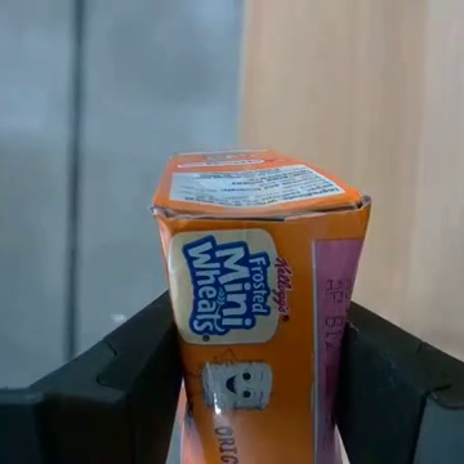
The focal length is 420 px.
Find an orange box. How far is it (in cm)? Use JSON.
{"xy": [263, 219], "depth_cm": 7.4}
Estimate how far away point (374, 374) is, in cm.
7.2
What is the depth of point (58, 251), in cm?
188.2
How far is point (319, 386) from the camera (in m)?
0.082
